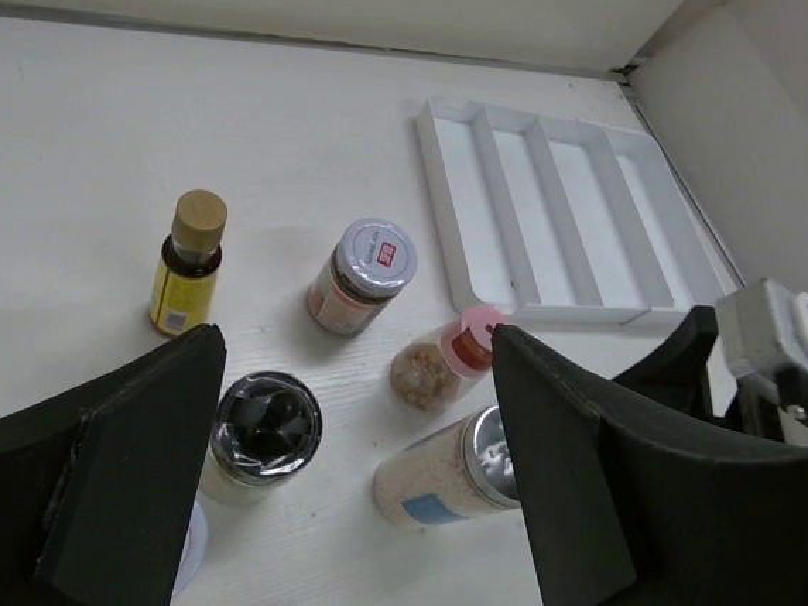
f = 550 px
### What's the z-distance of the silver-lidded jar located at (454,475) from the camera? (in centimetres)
around 32.1 centimeters

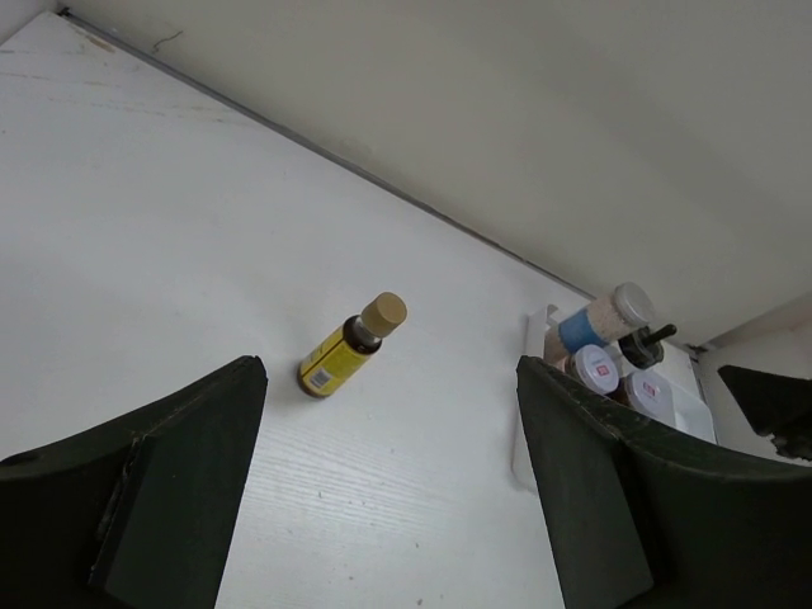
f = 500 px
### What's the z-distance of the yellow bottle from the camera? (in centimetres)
around 40.3 centimeters

